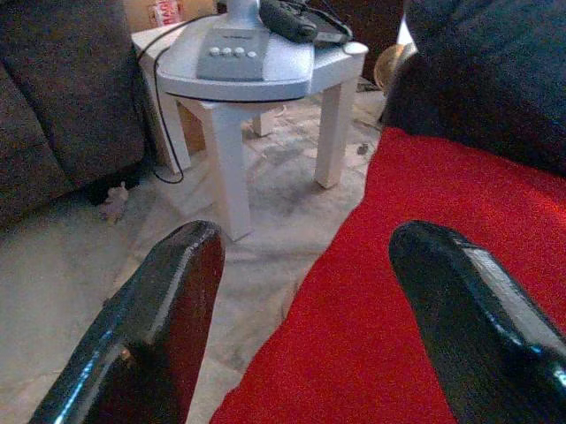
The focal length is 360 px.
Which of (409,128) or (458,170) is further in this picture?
(409,128)

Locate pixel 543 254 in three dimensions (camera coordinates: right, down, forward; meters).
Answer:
(0.186, 0.030, 0.254)

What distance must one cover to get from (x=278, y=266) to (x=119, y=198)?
41.3 cm

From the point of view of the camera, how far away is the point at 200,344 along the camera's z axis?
80 mm

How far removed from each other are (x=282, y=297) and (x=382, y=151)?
42.4cm

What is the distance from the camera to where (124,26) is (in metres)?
0.664

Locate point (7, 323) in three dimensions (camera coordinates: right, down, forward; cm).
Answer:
(-52.1, 20.8, 66.2)

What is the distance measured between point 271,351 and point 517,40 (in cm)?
36.0

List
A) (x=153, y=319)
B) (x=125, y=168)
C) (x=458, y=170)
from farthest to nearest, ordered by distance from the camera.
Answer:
1. (x=125, y=168)
2. (x=458, y=170)
3. (x=153, y=319)

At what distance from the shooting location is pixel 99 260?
76.2 centimetres

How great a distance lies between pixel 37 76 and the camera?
604 mm

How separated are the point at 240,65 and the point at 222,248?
0.475 metres

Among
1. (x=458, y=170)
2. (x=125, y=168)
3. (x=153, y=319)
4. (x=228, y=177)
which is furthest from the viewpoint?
(x=125, y=168)

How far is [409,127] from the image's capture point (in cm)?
38.8

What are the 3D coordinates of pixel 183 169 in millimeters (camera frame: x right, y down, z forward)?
(-268, -114, 929)

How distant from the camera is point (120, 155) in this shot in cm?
80.7

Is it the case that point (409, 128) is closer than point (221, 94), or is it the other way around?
point (409, 128)

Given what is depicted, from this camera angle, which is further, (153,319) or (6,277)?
(6,277)

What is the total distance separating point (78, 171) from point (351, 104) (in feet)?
1.999

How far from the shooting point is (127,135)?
790mm

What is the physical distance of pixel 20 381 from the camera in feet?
1.947

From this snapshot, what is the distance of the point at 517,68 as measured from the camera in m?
0.264
